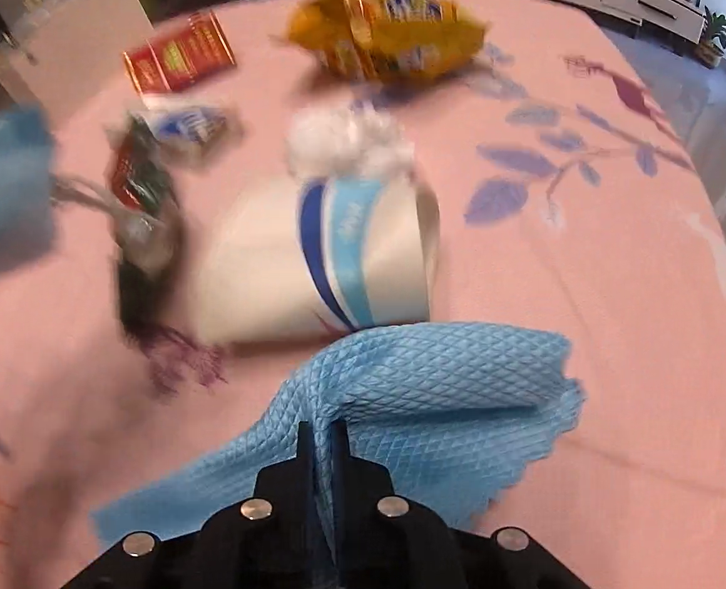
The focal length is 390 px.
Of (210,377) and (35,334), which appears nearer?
(210,377)

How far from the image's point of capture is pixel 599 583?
0.323 feet

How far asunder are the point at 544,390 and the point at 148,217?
0.18 meters

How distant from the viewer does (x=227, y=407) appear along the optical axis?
14.8 cm

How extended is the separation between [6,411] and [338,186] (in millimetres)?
238

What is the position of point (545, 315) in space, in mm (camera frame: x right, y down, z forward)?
(80, 7, 155)

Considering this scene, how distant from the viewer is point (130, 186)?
171 millimetres

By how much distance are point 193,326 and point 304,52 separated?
260mm

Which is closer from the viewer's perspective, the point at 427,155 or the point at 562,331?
the point at 562,331

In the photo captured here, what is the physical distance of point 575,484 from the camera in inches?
4.74

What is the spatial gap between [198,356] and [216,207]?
8.9 cm

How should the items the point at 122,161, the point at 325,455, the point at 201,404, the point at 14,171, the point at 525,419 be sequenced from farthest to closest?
the point at 122,161
the point at 201,404
the point at 525,419
the point at 325,455
the point at 14,171

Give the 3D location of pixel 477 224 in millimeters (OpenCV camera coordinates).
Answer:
(56, -35, 180)

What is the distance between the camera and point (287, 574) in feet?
0.18

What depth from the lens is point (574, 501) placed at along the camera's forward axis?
0.12 metres

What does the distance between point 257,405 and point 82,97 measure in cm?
43.7

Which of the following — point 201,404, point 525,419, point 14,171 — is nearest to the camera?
point 14,171

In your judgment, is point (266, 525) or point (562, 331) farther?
point (562, 331)

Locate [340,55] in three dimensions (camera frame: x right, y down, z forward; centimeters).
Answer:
(-1.1, -16.3, 22.6)

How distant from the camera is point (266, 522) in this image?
0.218ft

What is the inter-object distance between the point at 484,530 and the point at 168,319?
6.63 inches

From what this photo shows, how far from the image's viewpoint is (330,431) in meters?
0.11

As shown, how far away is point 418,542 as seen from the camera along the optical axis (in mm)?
62
